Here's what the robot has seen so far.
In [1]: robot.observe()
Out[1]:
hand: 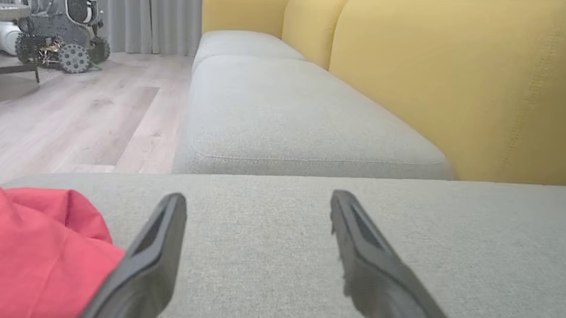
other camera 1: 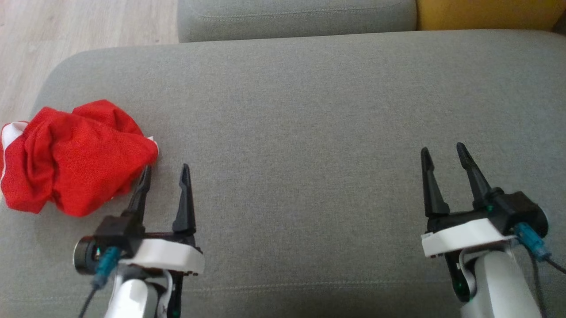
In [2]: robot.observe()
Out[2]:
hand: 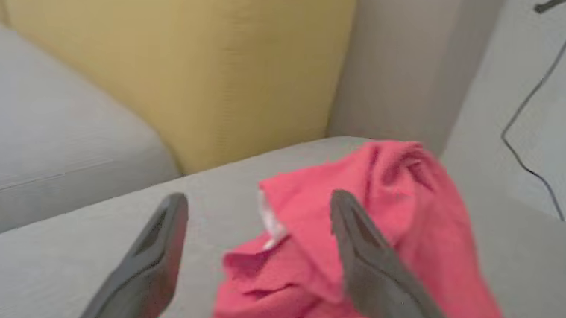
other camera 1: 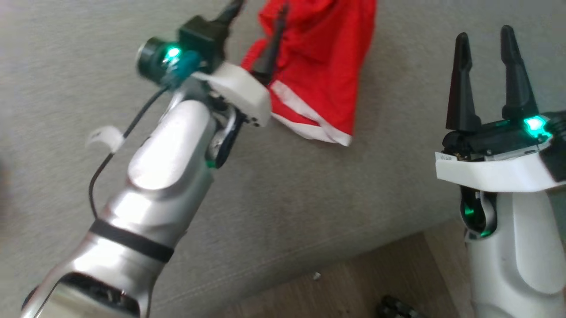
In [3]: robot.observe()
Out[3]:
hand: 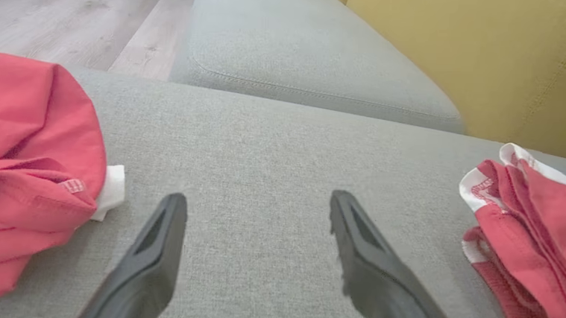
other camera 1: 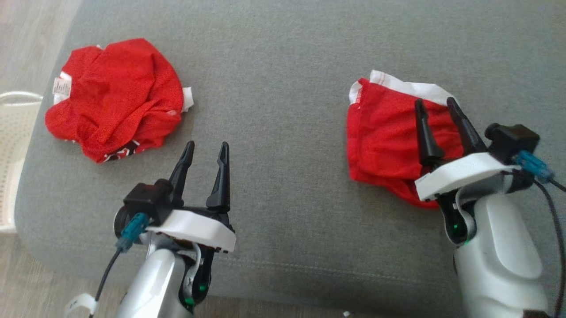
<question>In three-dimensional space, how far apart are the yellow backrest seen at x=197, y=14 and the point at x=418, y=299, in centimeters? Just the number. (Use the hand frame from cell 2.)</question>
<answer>50.9</answer>
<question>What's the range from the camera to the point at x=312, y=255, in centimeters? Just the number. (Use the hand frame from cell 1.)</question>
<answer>34.4</answer>
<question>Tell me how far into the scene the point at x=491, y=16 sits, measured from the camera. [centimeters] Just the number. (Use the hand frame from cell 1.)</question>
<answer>77.3</answer>
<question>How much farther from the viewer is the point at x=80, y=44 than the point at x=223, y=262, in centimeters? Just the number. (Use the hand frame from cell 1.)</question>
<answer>225.9</answer>
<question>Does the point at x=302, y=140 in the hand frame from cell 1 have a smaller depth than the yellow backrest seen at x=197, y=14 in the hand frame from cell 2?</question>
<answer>No</answer>
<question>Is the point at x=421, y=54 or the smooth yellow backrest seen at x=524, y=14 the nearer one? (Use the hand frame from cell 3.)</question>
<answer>smooth yellow backrest seen at x=524, y=14</answer>
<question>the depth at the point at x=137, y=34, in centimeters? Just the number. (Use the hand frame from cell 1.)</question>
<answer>339.2</answer>
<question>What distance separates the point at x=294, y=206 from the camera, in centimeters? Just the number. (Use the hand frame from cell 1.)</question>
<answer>42.8</answer>
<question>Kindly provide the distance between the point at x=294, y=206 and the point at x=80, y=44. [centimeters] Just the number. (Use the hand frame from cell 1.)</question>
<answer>277.0</answer>
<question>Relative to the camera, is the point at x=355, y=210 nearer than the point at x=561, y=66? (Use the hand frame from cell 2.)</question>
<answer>Yes</answer>
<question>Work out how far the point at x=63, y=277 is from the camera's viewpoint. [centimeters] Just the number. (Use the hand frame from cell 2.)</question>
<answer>24.2</answer>
